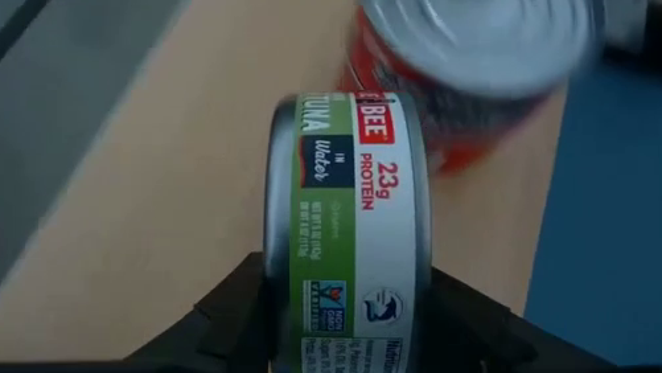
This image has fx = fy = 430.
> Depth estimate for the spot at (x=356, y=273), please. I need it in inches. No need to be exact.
I'd estimate 3 inches.
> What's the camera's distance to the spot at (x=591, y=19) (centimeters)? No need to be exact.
I'd estimate 16 centimeters.
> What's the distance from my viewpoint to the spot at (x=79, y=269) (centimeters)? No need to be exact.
Roughly 15 centimeters from the viewpoint.
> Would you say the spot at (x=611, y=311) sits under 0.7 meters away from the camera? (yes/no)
yes
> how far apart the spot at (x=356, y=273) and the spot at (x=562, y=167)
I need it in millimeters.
339 millimeters or so.
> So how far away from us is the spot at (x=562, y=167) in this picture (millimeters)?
368 millimeters or so.
